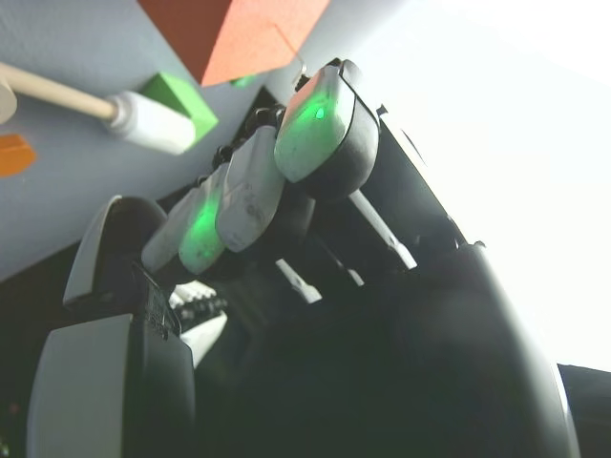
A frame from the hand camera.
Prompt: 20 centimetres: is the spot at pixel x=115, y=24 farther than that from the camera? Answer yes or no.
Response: yes

